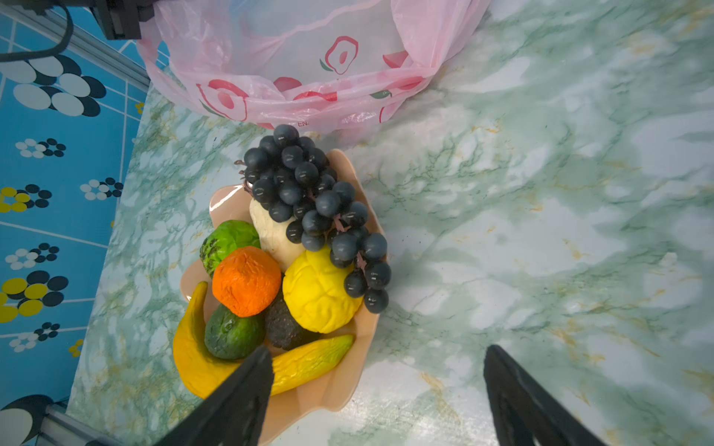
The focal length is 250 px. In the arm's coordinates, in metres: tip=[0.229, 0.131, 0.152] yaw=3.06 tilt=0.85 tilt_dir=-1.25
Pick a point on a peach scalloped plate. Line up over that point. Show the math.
Peach scalloped plate: at (347, 369)
Spot straight below the gripper: (438, 328)
Gap right in the image ≈ -0.061 m
Gap up in the image ≈ -0.027 m
Image right, in the arm's axes = (cos(yaw), sin(yaw)) = (cos(3.06), sin(3.06)) = (-0.997, 0.082)
Image up, in the arm's axes = (-sin(yaw), cos(yaw)) = (-0.082, -0.997)
Move = gap right · image right + gap up · image up = -0.061 · (-0.997, 0.082) + (-0.027) · (-0.082, -0.997) = (0.063, 0.022) m
Target = tip + move = (0.229, 0.131) + (0.063, 0.022) = (0.292, 0.153) m
Length of the move = √(0.063² + 0.022²) = 0.067 m
Lined up to begin with (within 0.02 m)? 0.067 ≥ 0.02, so no
